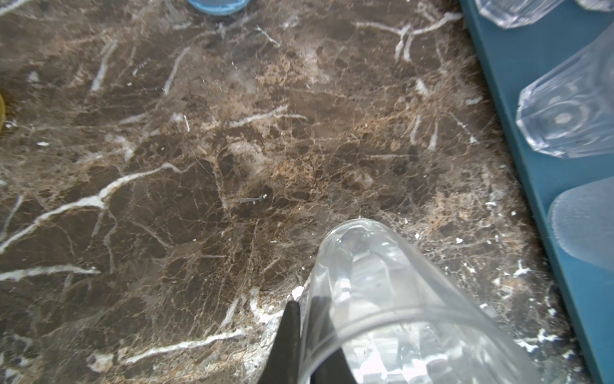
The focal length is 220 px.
### Looking at this wrist-camera photo, should the end effector go up or down to be pointed right at the blue tray at (519,53)?
up

### Is the blue tray at (519,53) left or right of the gripper, and by how much?
right: 18.3 cm

### Along the line the hand is pointing, how far ahead of the fingertips does the blue tray at (519,53) lie?
15.0 cm

